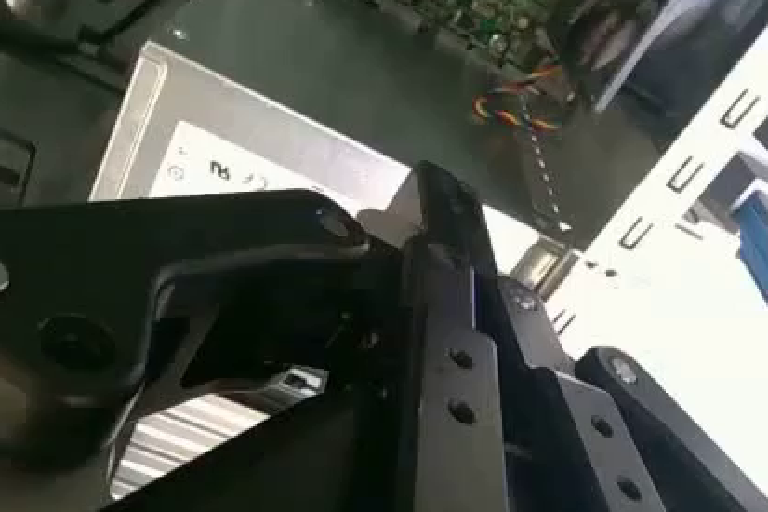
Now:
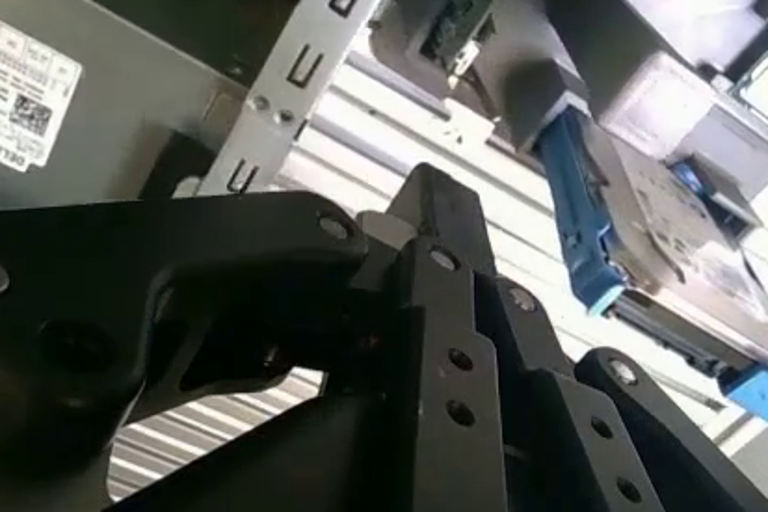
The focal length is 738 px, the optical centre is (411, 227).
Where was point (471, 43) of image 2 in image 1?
hidden
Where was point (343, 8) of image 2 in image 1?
[678, 186]
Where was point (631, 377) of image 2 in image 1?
on the gripper
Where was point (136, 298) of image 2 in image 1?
on the gripper
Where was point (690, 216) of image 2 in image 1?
out of view
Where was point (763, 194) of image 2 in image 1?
out of view
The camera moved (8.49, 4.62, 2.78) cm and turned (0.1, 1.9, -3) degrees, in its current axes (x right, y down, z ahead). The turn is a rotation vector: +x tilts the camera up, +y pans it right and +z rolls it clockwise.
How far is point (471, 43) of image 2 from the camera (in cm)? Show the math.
Match in image 1: hidden, so can't triangulate
Estimated depth ~ 27.6 cm
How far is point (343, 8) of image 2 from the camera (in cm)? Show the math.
Match in image 1: (678, 186)
Lens distortion: small
With the camera's turn undone = (678, 186) rotated by (-0.1, -1.9, 3) degrees = (652, 201)
Disparity in x = 652 - 343 = 309 px
Pixels from centre = 652 - 411 = 241 px
Depth = (focal length * move right - pixels from centre * move ahead) / disparity = (738 * 8.49 - 241 * 2.78) / 309 = (6265.62 - 669.98) / 309 = 5595.64 / 309 = 18.1 cm
